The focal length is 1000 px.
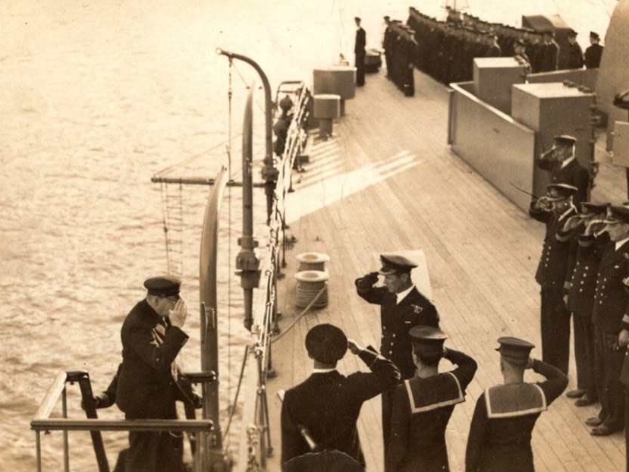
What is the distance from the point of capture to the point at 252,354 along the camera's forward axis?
22.5 feet

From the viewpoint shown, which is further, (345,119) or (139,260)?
(139,260)

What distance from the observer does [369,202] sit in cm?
1252

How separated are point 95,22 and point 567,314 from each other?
38.6 meters

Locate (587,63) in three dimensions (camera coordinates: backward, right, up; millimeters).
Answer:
(-16949, 4616, 2917)

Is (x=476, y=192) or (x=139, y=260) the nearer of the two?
(x=476, y=192)

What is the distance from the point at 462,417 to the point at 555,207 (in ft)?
5.24

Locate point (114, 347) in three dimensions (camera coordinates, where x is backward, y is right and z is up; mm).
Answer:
(-26236, -5278, -2949)

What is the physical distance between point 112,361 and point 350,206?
48.7 feet

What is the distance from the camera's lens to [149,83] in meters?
42.7

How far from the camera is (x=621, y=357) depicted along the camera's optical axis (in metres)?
6.08

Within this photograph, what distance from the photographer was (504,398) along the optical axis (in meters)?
4.73

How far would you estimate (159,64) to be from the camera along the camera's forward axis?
4217 cm

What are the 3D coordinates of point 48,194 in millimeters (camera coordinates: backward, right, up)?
(-35178, -9401, 1460)

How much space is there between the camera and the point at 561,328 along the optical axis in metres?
7.14

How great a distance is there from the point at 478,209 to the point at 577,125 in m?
1.48

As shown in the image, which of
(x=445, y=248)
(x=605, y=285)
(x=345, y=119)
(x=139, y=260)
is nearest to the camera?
(x=605, y=285)

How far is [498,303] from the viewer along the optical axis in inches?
352

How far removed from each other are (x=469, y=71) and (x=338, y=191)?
21.7 feet

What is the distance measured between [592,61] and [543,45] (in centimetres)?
89

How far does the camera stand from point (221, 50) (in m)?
9.40

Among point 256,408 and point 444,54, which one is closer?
point 256,408

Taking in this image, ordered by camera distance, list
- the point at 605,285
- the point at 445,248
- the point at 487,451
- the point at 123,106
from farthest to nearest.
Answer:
the point at 123,106, the point at 445,248, the point at 605,285, the point at 487,451
